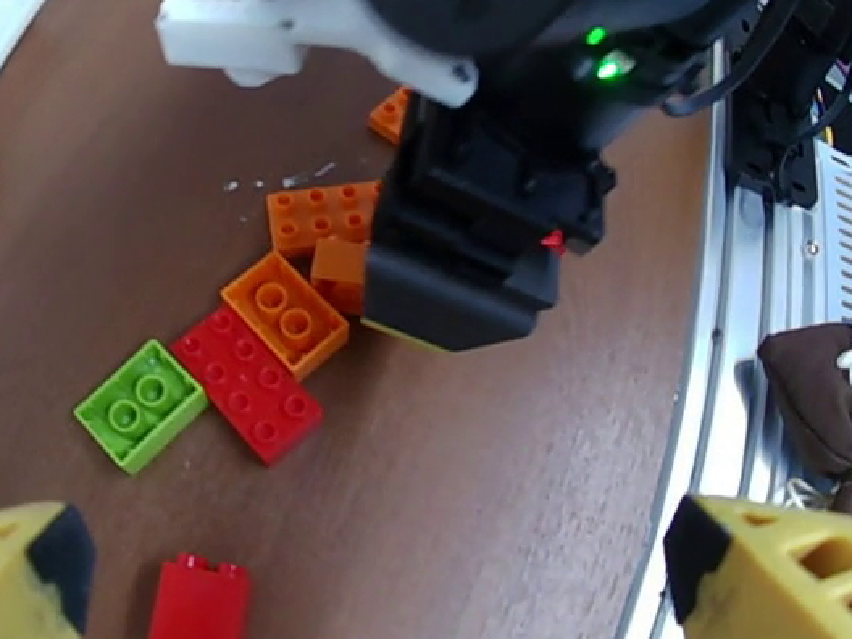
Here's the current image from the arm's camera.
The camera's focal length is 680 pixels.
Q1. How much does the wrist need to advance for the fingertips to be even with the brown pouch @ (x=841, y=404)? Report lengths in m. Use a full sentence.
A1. Along the gripper's pointing direction, the brown pouch @ (x=841, y=404) lies ahead of the fingertips by 0.120 metres.

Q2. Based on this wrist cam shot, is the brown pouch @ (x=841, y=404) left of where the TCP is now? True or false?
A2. False

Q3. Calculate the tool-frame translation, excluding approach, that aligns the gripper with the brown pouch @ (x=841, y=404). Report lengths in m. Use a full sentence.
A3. The in-plane displacement from the gripper axis to the brown pouch @ (x=841, y=404) amounts to 0.224 metres to the right and 0.100 metres down.

